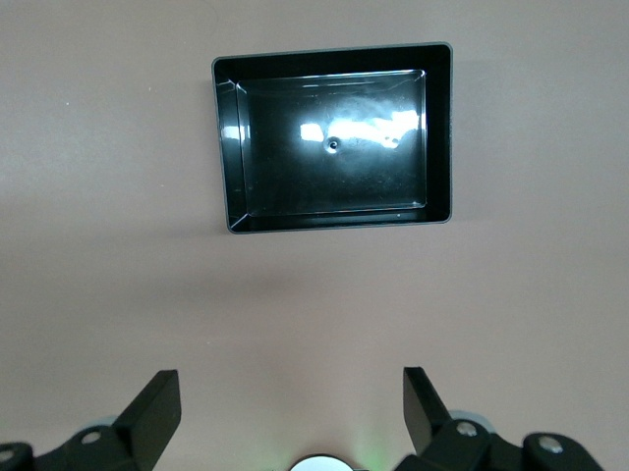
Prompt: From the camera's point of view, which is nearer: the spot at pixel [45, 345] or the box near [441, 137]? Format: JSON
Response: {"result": "box near [441, 137]"}

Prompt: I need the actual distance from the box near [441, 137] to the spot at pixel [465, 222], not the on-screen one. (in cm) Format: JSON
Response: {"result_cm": 15.4}

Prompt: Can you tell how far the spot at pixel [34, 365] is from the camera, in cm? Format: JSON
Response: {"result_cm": 71.6}

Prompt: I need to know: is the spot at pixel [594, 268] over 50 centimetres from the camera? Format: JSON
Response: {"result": true}

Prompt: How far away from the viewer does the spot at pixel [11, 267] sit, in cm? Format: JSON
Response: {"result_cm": 67.9}

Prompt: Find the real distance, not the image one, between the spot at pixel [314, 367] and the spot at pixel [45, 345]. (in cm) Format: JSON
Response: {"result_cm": 50.7}

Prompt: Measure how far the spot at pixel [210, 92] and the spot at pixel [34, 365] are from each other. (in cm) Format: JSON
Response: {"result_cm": 61.1}

